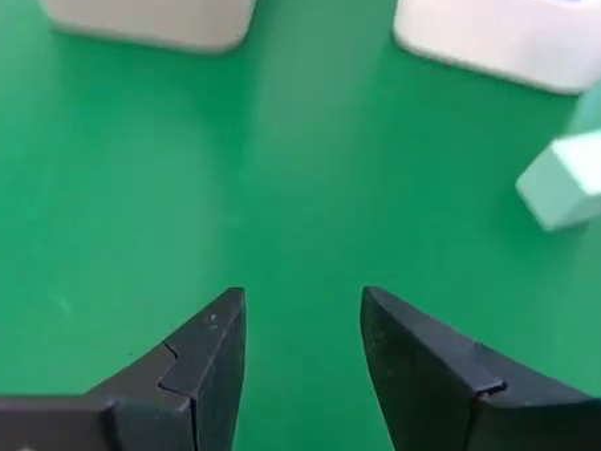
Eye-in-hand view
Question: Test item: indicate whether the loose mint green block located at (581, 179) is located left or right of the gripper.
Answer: right

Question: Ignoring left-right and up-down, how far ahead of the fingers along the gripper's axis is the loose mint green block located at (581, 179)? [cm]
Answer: 8.1

